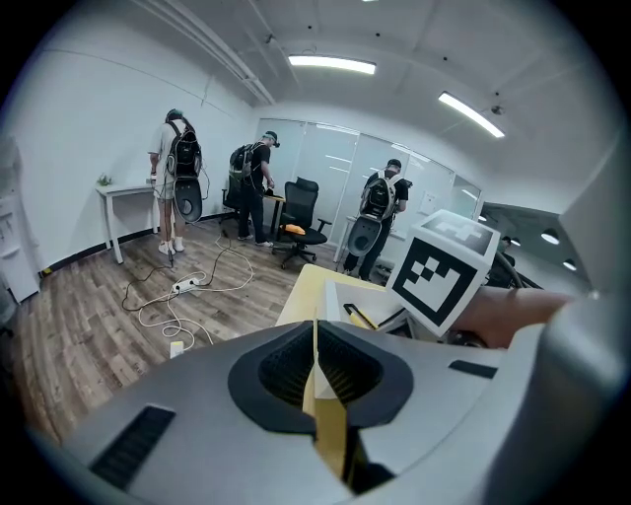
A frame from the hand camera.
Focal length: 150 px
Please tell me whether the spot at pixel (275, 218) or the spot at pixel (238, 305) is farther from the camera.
The spot at pixel (275, 218).
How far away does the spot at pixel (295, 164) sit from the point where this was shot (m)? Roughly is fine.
Around 2.6 m.
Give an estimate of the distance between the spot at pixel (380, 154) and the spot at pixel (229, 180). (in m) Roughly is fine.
Around 2.9 m.
